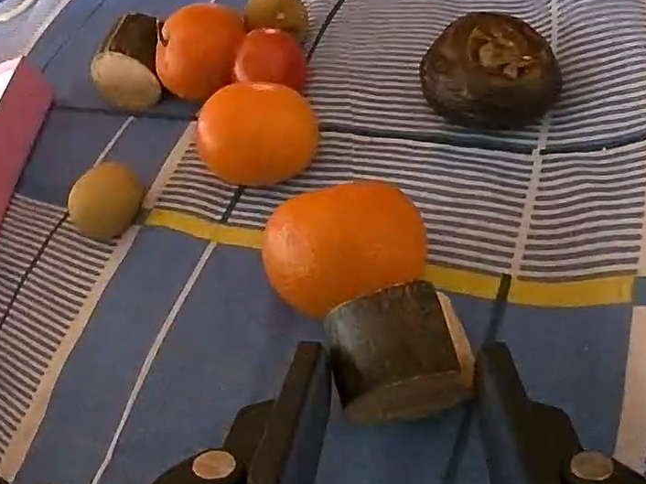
Question: To keep a tool well away from the red fruit @ (272, 56), on which side of the dark cut chunk should it wait, right or left in the image?
(a) left
(b) right
Answer: (b)

Question: If a point cloud filter discards everything nearer than a cutoff distance, which of the dark round fruit @ (491, 69) or the dark cut chunk could survive while the other is cut?
(a) the dark round fruit
(b) the dark cut chunk
Answer: (a)

Question: Which of the dark cut chunk or the red fruit @ (272, 56) sits with a smaller gap to the image's upper border?
(a) the dark cut chunk
(b) the red fruit
Answer: (b)

Question: To stack the dark cut chunk on top of the red fruit @ (272, 56), which way across the picture must the dark cut chunk be moved, left or right?
(a) left
(b) right
Answer: (a)

Question: Using screen coordinates where y increases downward, is the dy needed to move a cursor from the dark cut chunk to the dark round fruit @ (491, 69) negative or positive?
(a) positive
(b) negative
Answer: (b)

